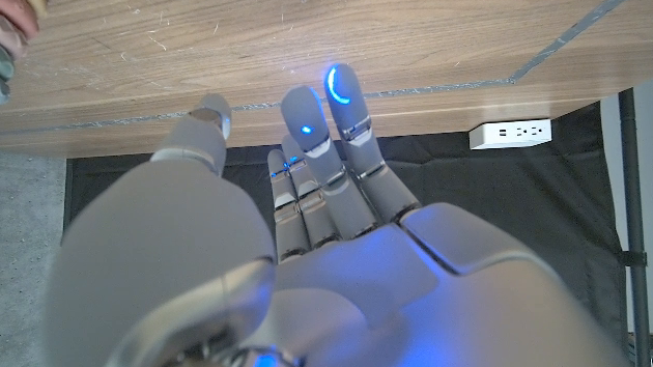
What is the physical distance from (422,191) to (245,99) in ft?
1.52

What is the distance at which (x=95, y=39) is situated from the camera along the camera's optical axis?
0.23 meters

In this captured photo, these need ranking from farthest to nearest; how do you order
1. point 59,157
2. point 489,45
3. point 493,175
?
point 59,157
point 493,175
point 489,45

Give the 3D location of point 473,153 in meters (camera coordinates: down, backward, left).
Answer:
(-0.068, -0.595, -0.370)

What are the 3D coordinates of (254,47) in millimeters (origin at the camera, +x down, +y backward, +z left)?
(-135, -251, 78)

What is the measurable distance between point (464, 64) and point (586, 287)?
592 mm

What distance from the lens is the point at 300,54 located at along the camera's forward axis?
26.7 centimetres

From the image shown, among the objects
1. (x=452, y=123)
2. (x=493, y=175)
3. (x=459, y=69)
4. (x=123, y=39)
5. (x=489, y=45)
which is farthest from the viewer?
(x=493, y=175)

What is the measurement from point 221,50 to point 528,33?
325mm

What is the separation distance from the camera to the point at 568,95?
406mm

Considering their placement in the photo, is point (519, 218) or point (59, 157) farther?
point (59, 157)

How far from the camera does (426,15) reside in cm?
21.7

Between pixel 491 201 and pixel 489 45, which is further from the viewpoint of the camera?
pixel 491 201

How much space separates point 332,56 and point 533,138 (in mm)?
524

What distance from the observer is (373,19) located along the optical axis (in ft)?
0.72

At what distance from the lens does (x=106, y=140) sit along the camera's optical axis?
567 mm

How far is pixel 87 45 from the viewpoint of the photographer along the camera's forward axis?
0.24m

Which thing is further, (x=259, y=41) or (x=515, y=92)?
(x=515, y=92)

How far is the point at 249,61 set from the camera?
0.909ft

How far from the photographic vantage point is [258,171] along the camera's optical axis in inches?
26.38

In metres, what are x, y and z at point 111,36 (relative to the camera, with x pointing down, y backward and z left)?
(-0.134, -0.229, 0.214)

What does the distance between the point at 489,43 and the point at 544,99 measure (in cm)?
25.6

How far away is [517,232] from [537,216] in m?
0.06
